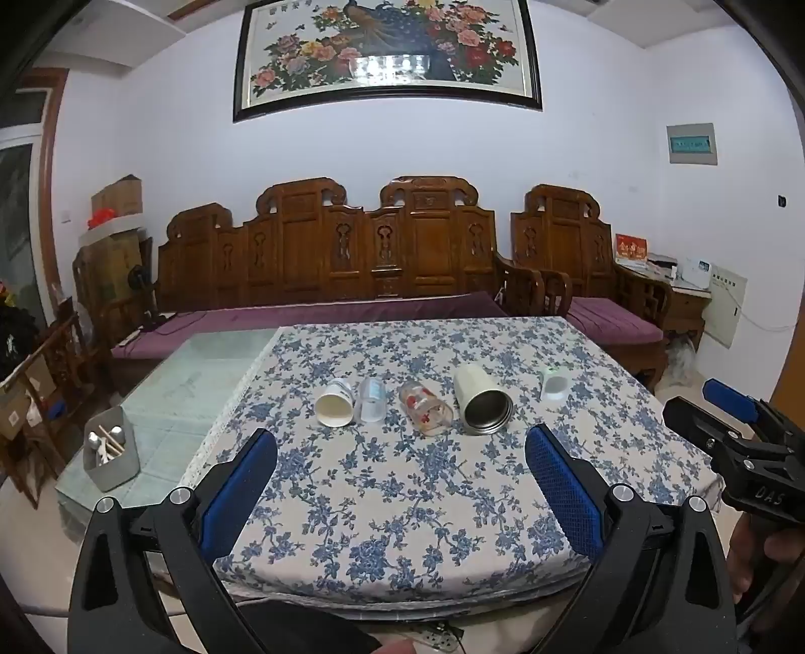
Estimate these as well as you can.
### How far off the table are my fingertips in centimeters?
I'd estimate 28.4 cm.

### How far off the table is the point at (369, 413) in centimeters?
It's 1.8 cm up.

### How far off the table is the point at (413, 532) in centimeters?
Its height is 0.0 cm.

